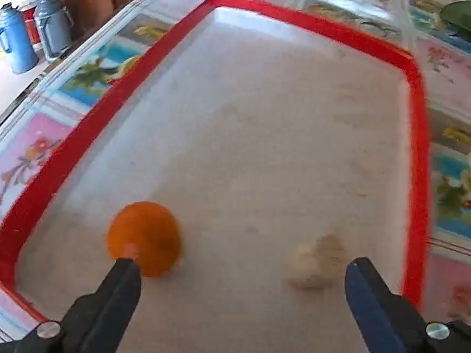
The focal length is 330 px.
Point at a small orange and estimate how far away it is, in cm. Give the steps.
Position in the image: (142, 232)
Opposite edges: (114, 218), (179, 256)
Apparent size = sqrt((179 - 114)**2 + (256 - 218)**2) = 75 px
Actual size ~ 3.4 cm
Depth = focal length * actual size / apparent size = 330 * 3.4 / 75 = 15.0 cm
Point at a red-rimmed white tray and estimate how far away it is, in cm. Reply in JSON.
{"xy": [277, 127], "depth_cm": 22.5}
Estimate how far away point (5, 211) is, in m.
0.16
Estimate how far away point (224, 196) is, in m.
0.19
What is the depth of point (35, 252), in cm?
15.2
